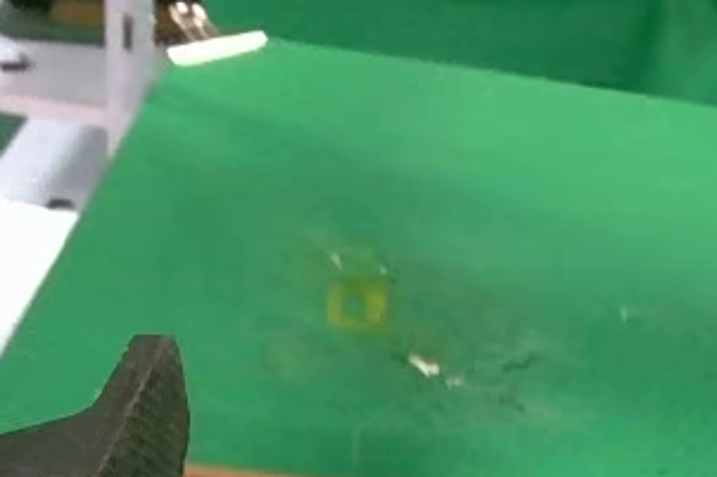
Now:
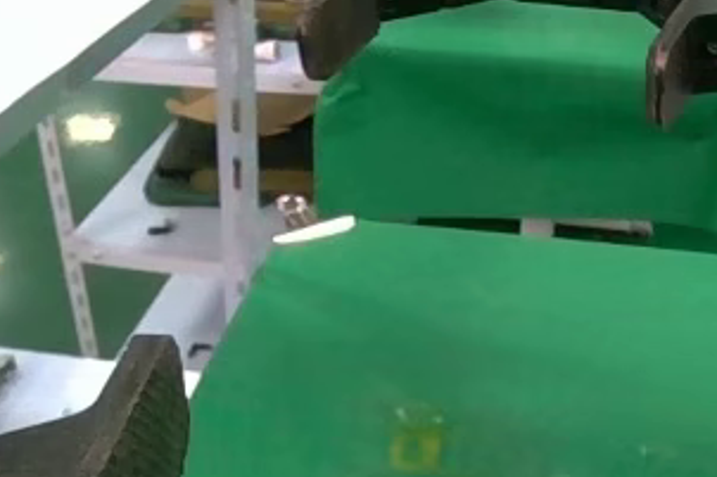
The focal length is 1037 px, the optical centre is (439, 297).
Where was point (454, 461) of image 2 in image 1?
[405, 319]
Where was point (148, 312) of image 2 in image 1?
[2, 157]
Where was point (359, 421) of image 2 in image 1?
[286, 269]
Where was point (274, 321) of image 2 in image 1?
[172, 149]
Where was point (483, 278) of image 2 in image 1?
[422, 112]
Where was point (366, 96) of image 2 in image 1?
out of view
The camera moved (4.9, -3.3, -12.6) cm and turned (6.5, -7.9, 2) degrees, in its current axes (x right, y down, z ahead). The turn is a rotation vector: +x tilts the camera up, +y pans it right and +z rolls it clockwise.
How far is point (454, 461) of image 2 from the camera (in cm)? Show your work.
In image 1: (405, 319)
Lens distortion: small
Without the rotation = (405, 319) rotated by (-6.5, 7.9, -2) degrees = (552, 437)
Disparity in x = 552 - 454 = 98 px
Pixels from centre = 552 - 439 = 113 px
Depth = (focal length * move right - pixels from centre * move ahead) / disparity = (1037 * 4.9 - 113 * (-12.6)) / 98 = (5081.3 - (-1423.8)) / 98 = 6505.1 / 98 = 66.4 cm
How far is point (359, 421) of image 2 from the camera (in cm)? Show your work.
In image 1: (286, 269)
Lens distortion: small
Without the rotation = (286, 269) rotated by (-6.5, 7.9, -2) degrees = (431, 390)
Disparity in x = 431 - 359 = 72 px
Pixels from centre = 431 - 439 = -8 px
Depth = (focal length * move right - pixels from centre * move ahead) / disparity = (1037 * 4.9 - (-8) * (-12.6)) / 72 = (5081.3 - 100.8) / 72 = 4980.5 / 72 = 69.2 cm
